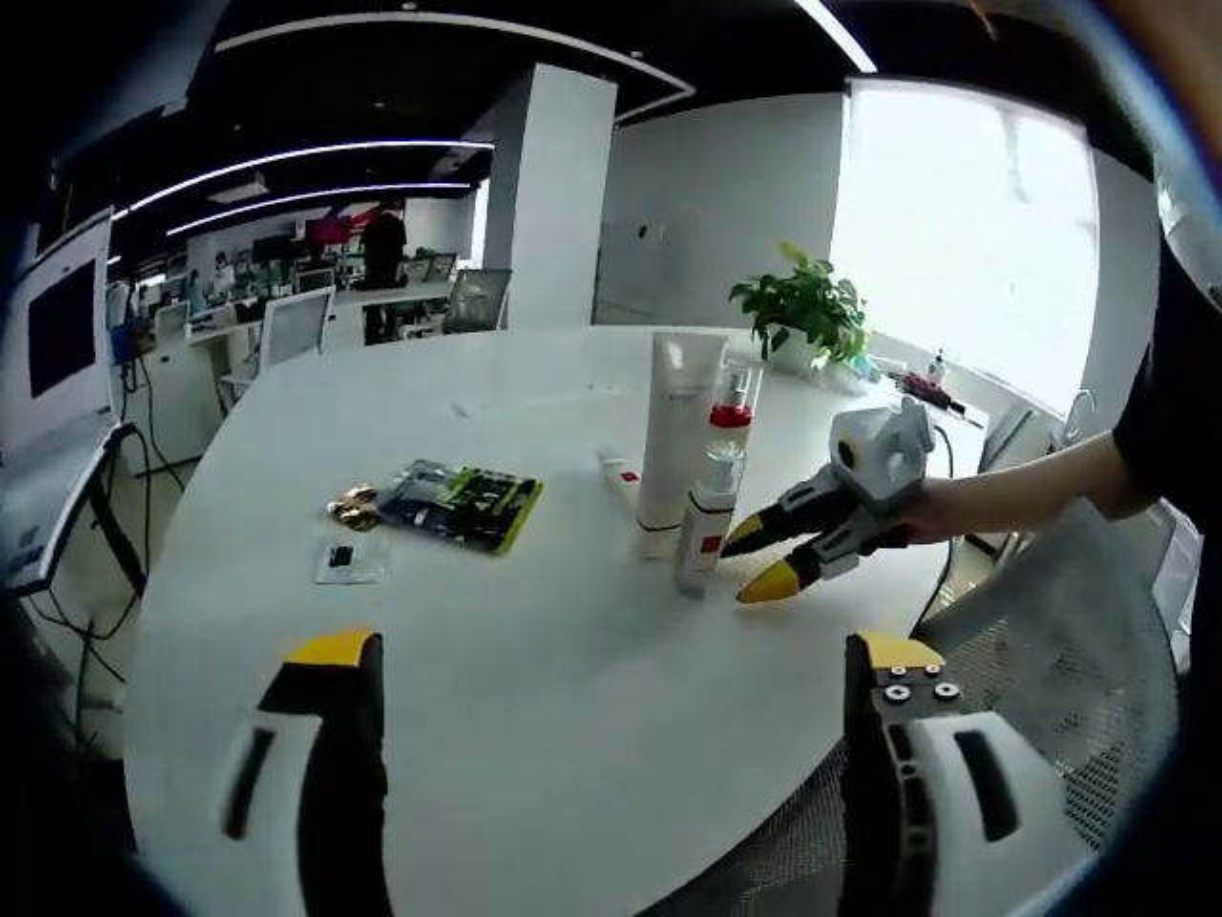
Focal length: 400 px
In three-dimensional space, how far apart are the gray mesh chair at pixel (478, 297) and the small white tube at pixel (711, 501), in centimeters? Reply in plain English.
I'd say 219.4 centimetres.
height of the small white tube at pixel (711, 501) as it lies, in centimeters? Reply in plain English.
Its top is 11.9 centimetres up.
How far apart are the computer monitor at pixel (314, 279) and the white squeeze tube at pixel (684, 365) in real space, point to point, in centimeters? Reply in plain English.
I get 429.2 centimetres.
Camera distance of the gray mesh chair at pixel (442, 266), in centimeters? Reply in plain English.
Maybe 320.5 centimetres.
